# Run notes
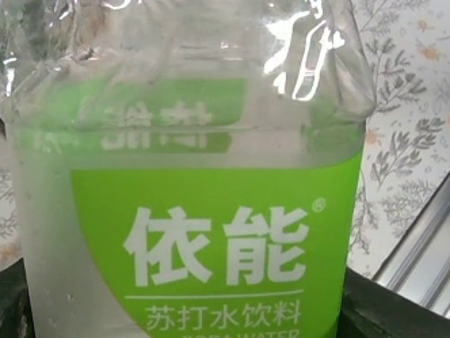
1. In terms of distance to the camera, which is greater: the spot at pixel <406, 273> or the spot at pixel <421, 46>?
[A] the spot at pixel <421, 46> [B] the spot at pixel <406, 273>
A
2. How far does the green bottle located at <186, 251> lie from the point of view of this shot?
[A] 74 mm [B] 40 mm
A
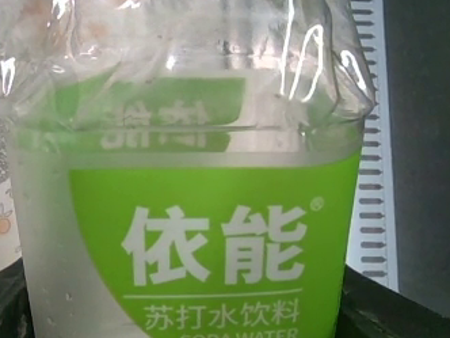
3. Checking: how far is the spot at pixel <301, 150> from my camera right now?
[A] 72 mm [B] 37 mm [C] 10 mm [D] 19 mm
A
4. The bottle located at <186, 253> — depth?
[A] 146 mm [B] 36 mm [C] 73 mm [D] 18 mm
C
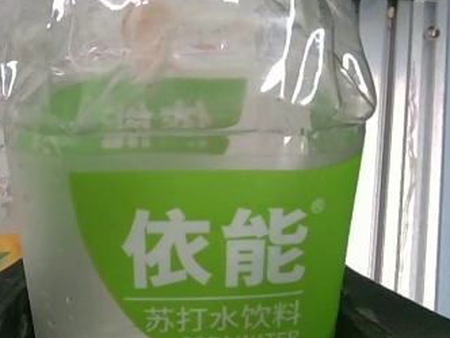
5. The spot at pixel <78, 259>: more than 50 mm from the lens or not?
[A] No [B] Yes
B
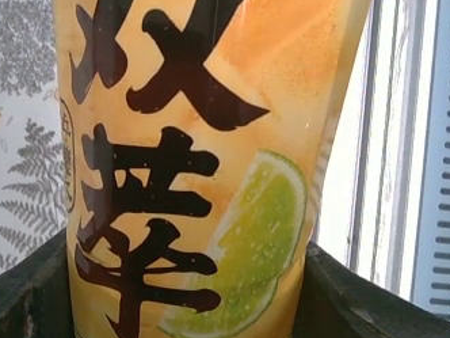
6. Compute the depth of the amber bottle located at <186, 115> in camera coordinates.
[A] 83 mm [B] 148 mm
A
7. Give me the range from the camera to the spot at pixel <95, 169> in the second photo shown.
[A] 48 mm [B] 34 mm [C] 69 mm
C
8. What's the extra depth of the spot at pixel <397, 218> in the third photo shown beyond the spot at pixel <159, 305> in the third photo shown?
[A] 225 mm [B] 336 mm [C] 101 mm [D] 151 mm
B
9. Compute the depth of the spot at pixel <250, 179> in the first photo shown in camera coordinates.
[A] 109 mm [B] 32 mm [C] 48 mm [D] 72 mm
D
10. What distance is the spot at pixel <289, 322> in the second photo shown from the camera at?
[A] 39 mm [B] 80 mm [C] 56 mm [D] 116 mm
B
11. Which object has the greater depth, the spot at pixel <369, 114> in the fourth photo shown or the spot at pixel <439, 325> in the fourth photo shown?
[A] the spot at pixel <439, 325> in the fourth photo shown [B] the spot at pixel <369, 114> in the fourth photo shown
B
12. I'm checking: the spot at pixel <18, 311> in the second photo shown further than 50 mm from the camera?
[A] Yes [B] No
A
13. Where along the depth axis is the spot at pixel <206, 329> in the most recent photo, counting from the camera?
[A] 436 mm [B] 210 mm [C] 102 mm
C
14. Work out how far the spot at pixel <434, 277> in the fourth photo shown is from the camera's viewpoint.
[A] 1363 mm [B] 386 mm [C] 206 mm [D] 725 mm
B
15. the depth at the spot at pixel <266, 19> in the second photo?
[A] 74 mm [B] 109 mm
A
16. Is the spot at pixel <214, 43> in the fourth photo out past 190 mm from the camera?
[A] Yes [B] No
B
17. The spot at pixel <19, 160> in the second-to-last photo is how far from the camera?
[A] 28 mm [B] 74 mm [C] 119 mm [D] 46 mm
B
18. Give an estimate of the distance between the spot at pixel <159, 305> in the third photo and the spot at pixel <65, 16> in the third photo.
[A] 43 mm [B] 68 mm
A
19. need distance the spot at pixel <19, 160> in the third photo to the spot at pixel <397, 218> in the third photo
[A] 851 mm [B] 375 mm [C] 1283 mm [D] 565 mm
B
